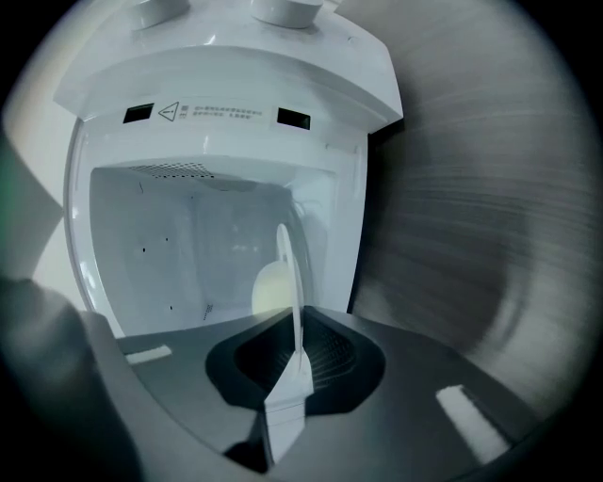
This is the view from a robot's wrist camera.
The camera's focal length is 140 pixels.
**Which one is closer to the lens, the spot at pixel (333, 120) or the spot at pixel (182, 225), in this image?**
the spot at pixel (333, 120)

**Which one is closer to the lens, the spot at pixel (334, 127) or the spot at pixel (226, 116), in this image?**
the spot at pixel (226, 116)

**Which one is closer to the lens, the spot at pixel (267, 159) or the spot at pixel (207, 232), in this image?**
the spot at pixel (267, 159)

**The spot at pixel (407, 124) is how far from the camera?**
3.0 in

**Give me the direct distance from the spot at pixel (333, 120) to the spot at pixel (334, 127).**
0.2 in

**Find the real distance, not the image one, between the spot at pixel (207, 232) and the spot at pixel (407, 124).**
14.5 in

**what's the real distance the spot at pixel (226, 116) to the spot at pixel (182, 225)**
10.4 in

